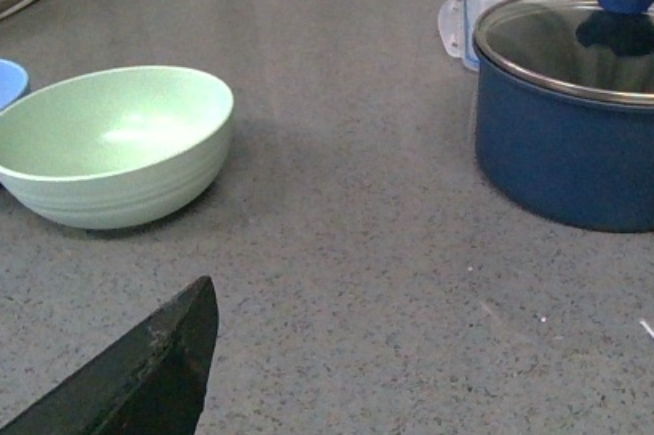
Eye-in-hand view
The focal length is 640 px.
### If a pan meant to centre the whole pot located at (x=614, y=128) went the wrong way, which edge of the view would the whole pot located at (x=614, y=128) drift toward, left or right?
right

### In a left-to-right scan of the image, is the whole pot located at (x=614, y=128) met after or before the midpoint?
after

